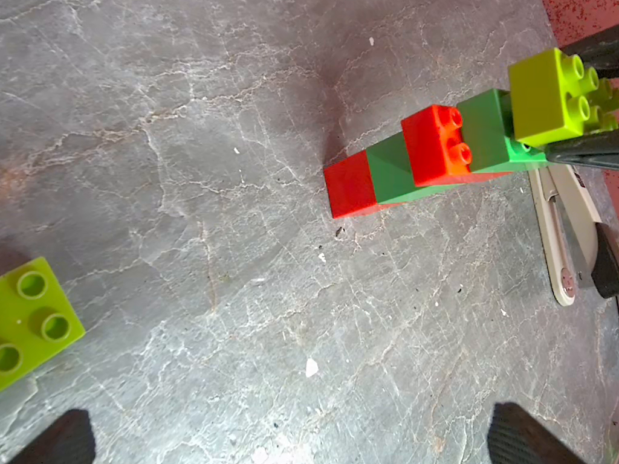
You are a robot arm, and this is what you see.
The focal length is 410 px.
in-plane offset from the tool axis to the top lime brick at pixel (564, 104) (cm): 10.6 to the right, 4.6 up
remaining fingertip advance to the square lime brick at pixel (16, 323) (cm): 4.3
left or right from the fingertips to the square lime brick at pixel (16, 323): left
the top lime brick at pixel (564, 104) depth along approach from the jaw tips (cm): 9.4
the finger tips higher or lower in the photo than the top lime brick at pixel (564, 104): lower
